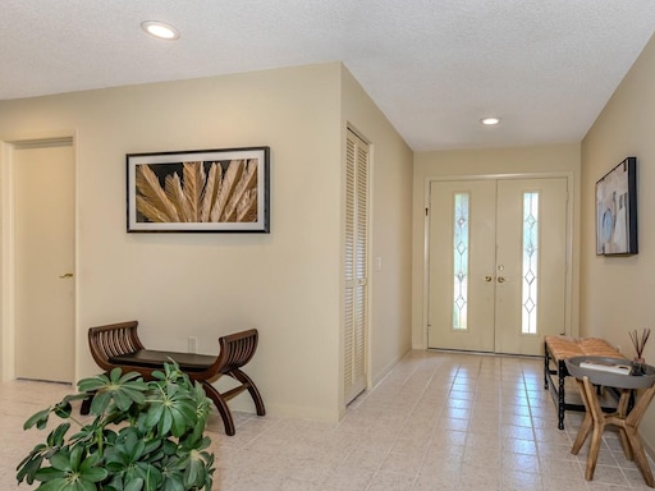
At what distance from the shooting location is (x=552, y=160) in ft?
16.8

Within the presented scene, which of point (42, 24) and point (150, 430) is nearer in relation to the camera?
point (150, 430)

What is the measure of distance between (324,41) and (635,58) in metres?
1.93

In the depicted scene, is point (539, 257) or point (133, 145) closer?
point (133, 145)

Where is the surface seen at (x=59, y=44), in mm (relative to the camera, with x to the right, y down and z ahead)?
(-1640, -1230, 2911)

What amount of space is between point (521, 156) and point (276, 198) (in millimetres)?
3305

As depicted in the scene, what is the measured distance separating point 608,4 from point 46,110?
3.98 m

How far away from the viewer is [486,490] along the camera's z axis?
83.5 inches

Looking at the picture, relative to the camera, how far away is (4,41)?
289 cm

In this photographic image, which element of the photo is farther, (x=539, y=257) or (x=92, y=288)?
(x=539, y=257)

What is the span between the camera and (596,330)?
403cm

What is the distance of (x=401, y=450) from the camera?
257cm

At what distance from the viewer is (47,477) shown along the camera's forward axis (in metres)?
1.20

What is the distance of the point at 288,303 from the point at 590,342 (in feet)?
7.62

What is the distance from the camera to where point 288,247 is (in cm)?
317

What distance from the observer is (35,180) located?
403cm

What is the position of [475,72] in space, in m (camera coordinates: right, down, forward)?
(1.00, -1.17, 3.21)

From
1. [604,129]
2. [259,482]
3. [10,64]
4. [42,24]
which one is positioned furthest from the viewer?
[604,129]

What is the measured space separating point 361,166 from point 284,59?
1012 mm

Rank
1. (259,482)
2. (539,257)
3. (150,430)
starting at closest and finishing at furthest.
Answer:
(150,430) < (259,482) < (539,257)

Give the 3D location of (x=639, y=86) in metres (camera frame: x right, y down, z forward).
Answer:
(1.91, -0.97, 2.89)

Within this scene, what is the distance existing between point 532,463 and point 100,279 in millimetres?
3244
